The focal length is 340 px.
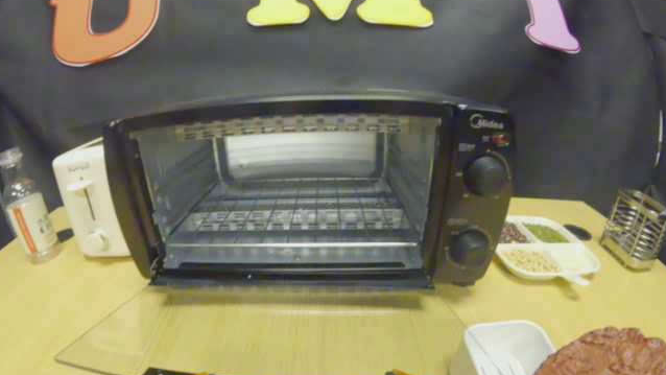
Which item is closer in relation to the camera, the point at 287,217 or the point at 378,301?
the point at 378,301

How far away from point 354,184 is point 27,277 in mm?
506

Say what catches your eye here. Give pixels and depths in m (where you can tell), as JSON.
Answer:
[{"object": "black toaster oven", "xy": [313, 190], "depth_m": 0.458}, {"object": "white toaster", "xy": [90, 198], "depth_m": 0.325}, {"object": "wire utensil holder", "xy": [637, 228]}, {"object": "white dish", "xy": [506, 352], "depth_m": 0.187}, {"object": "small clear bottle", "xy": [27, 207]}]

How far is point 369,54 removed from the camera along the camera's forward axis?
597 millimetres

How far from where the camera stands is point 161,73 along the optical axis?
1.867 feet

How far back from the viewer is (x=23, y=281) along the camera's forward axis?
0.299 meters

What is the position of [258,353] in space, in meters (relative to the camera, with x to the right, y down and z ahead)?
(-0.056, 0.143, 0.221)

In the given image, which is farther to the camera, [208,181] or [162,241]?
[208,181]

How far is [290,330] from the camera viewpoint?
0.814ft

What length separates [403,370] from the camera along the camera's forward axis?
8.24 inches

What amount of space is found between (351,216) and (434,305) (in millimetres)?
152

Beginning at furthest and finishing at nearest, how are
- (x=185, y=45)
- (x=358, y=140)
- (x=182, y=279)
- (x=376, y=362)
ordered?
(x=185, y=45) > (x=358, y=140) > (x=182, y=279) > (x=376, y=362)

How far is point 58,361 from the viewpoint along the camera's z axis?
0.180 metres

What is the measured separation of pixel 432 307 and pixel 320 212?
0.597 feet

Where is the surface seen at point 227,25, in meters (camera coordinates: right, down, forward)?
(-0.190, -0.375, 0.561)

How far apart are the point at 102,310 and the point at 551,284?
49.2cm

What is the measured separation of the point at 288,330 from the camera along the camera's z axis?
248mm

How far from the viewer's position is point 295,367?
0.691 ft
